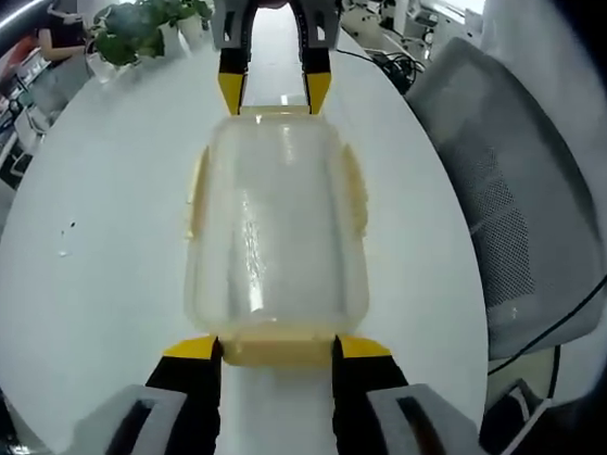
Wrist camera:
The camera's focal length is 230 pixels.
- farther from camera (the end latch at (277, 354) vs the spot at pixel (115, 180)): spot at pixel (115, 180)
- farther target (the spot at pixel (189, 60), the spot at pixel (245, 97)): spot at pixel (189, 60)
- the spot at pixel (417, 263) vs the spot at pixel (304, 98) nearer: spot at pixel (417, 263)
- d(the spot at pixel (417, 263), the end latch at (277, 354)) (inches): 7.0
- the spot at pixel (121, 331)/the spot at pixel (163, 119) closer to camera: spot at pixel (121, 331)
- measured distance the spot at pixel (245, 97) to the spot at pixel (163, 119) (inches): 6.4
